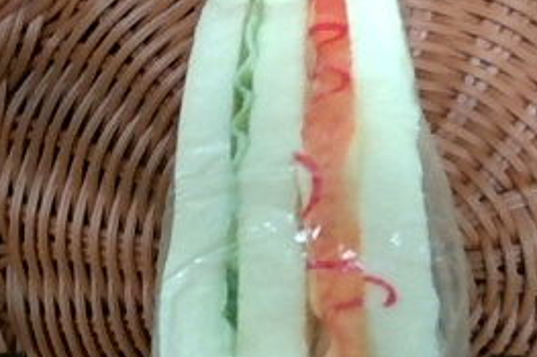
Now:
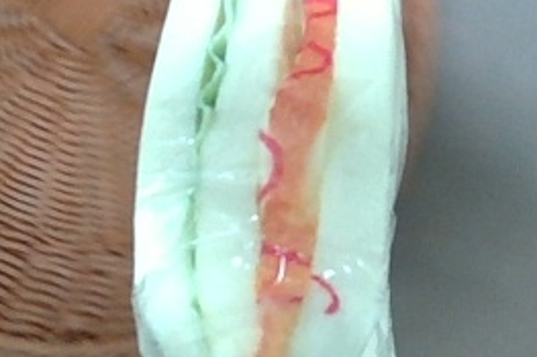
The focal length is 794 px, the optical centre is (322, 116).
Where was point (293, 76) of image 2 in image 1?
moved
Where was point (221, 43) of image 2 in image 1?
moved
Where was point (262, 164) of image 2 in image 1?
moved
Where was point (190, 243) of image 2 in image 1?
moved
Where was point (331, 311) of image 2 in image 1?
moved
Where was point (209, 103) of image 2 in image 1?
moved
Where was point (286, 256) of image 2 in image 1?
moved
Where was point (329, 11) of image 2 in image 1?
moved
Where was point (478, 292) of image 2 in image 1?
out of view
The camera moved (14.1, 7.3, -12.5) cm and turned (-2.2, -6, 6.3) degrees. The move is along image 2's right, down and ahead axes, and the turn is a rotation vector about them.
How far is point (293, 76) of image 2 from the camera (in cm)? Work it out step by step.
In image 1: it moved, so can't triangulate
Depth ≈ 15.2 cm
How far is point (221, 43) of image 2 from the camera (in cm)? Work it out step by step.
In image 1: it moved, so can't triangulate
Depth ≈ 16.0 cm
